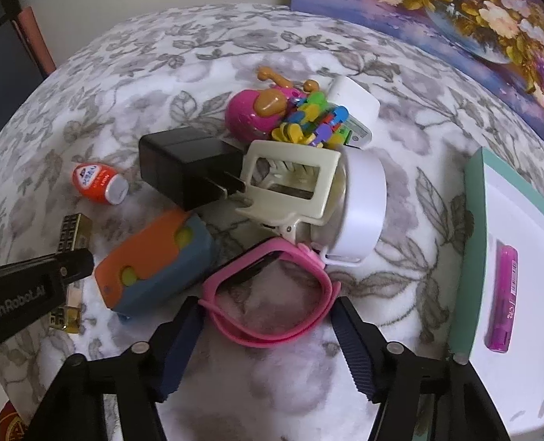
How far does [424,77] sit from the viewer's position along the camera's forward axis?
0.200 metres

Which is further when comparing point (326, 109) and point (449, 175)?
point (449, 175)

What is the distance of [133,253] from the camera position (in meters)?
0.109

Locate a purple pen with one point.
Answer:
(502, 297)

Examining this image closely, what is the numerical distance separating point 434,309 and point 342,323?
0.224ft

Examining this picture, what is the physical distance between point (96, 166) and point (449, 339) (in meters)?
0.261

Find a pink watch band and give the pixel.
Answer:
[272,293]

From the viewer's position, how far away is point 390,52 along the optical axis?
241mm

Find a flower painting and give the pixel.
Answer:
[437,10]

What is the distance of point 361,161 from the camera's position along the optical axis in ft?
0.332

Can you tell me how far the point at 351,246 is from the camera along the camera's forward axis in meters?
0.100

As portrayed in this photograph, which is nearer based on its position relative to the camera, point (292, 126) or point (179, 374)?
point (179, 374)

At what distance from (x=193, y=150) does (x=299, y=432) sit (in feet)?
0.507

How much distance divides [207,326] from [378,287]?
0.309 feet

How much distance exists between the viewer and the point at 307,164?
0.361ft

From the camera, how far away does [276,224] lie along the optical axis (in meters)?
0.111

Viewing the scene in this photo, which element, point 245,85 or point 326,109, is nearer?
point 326,109

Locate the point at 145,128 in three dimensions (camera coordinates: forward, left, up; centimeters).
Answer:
(17.5, 10.6, 8.0)

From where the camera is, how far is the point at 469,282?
0.104 meters

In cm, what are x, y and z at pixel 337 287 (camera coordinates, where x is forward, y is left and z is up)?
(11.1, -3.2, -3.2)
